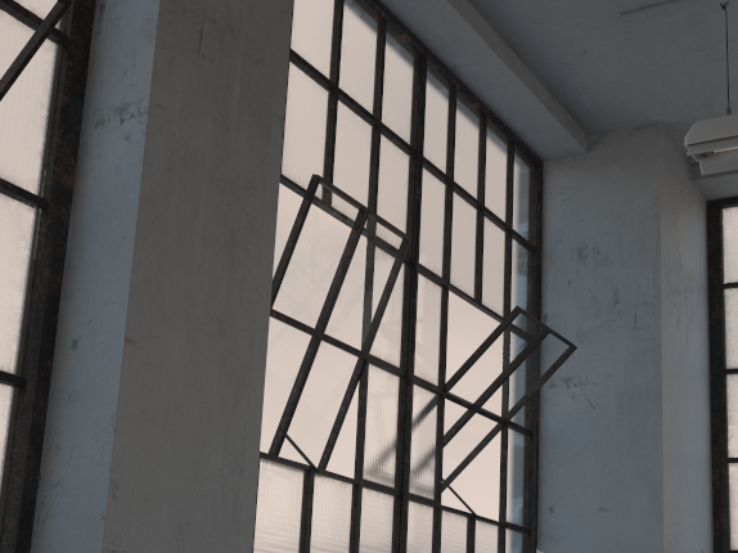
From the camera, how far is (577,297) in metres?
5.42

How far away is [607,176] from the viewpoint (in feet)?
18.1

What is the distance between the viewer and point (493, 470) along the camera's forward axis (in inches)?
976

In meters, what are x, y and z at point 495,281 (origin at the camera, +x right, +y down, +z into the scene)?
(0.56, 0.02, 5.15)

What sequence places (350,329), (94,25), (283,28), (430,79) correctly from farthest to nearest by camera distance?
(430,79) → (350,329) → (283,28) → (94,25)

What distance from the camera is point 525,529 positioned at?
510 cm

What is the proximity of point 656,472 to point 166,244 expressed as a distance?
2.95 meters

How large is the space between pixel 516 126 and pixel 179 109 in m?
2.75

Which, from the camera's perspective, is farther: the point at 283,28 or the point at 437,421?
the point at 437,421

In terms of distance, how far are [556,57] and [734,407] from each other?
2.04 meters

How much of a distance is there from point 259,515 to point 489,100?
96.5 inches

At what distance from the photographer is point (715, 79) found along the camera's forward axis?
508 centimetres

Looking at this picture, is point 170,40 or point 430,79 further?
point 430,79

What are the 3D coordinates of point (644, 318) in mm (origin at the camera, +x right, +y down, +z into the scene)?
(1240, 193, 5222)

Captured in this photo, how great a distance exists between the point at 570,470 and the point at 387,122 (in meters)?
1.85

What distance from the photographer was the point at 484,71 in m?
4.90

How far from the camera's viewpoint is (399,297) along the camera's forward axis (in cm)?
435

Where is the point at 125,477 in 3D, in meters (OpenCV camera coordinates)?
(-0.56, 0.46, 2.55)

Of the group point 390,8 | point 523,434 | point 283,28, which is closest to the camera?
point 283,28

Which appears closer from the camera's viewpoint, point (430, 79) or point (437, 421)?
point (437, 421)

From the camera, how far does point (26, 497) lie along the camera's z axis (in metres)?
2.58

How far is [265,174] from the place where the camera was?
320 cm

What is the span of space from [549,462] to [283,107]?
257cm
